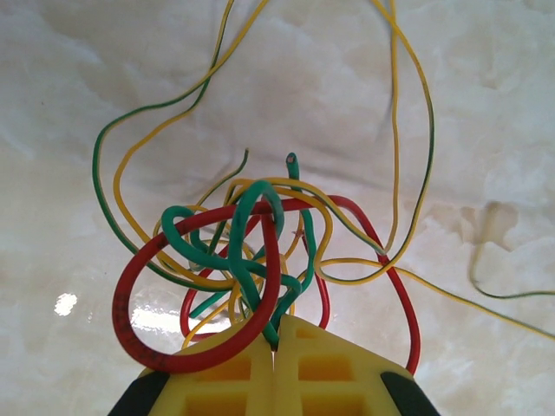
| closer to camera (pixel 552,92 vs pixel 215,158) | pixel 215,158 |
| farther from camera (pixel 260,323 vs pixel 70,392) | pixel 70,392 |
| which farther pixel 370,264 or pixel 128,91 | pixel 370,264 |
| pixel 225,68 camera depth | 5.9 inches |
| pixel 70,392–pixel 260,323 distance | 5.8 inches |
